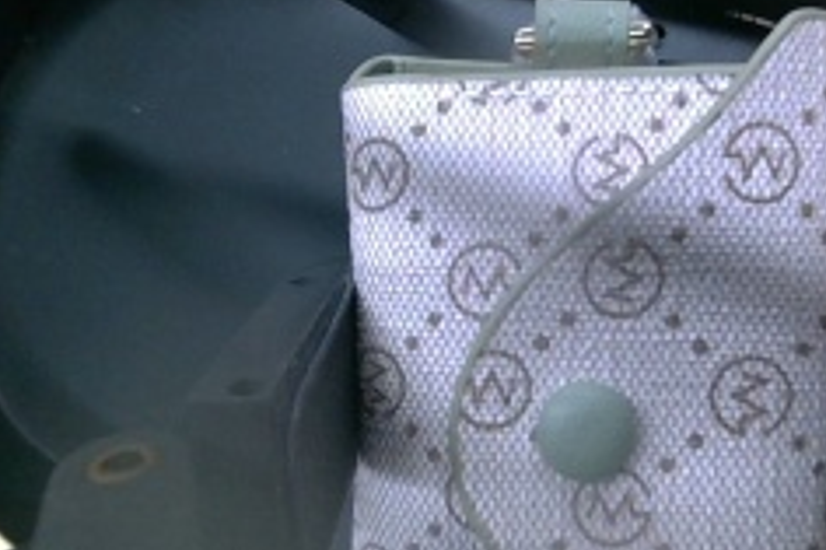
Is the key pouch lost if only the left half of the frame is kept?
yes
Scanning this image left to right, as in English, would you reach the key pouch after or before the centre?
after
If the left half of the photo were blacked out, could you still see the round grey snap button at pixel (x=589, y=415)?
yes
If a level laser beam moves upward across the image from its bottom, which of the round grey snap button at pixel (x=589, y=415) or the key pouch does it cross first?
the round grey snap button
